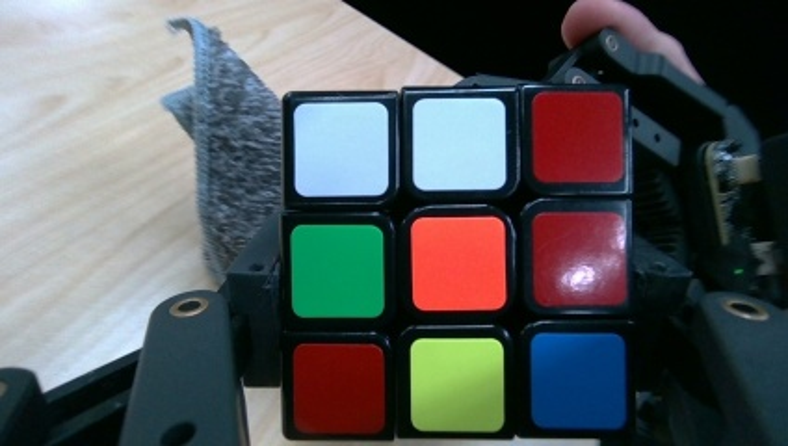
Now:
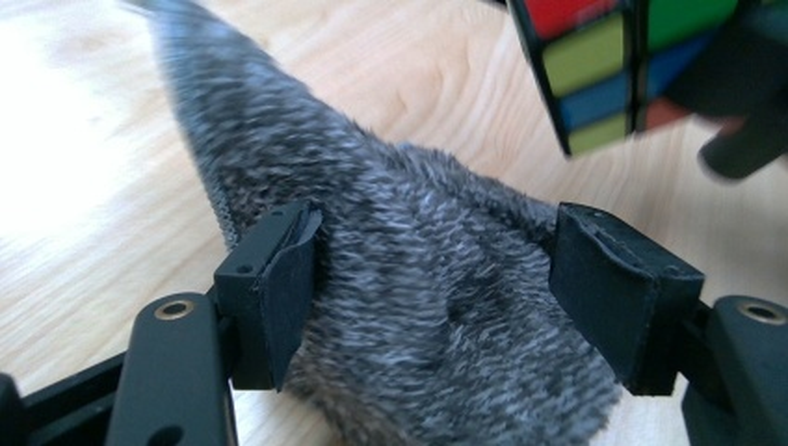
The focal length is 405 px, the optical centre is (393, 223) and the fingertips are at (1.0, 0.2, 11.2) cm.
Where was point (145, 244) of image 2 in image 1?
[117, 204]
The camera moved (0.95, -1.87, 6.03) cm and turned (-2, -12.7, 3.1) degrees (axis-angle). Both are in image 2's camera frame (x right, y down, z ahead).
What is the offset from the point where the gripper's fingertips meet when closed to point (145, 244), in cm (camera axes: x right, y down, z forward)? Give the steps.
Match in image 1: (117, 204)
Lens distortion: small
Without the rotation = (117, 204) rotated by (2, 12.7, -3.1) degrees = (232, 204)
Parallax in x = 232 - 145 = 87 px
Pixels from centre = 232 - 393 = -161 px
Depth = (focal length * move right - pixels from centre * move ahead) / parallax = (405 * 0.95 - (-161) * 6.03) / 87 = (384.75 - (-970.83)) / 87 = 1355.58 / 87 = 15.6 cm
Right of the camera = (x - centre x) * depth / focal length = (145 - 393) * 15.6 / 405 = -9.6 cm
Down from the camera = (y - centre y) * depth / focal length = (244 - 223) * 15.6 / 405 = 0.8 cm
From the fingertips = (right, down, depth) - fingertips = (-9.6, 0.8, 15.6) - (1.0, 0.2, 11.2) = (-10.6, 0.6, 4.4) cm
Would closing now pinch that exact spot? no
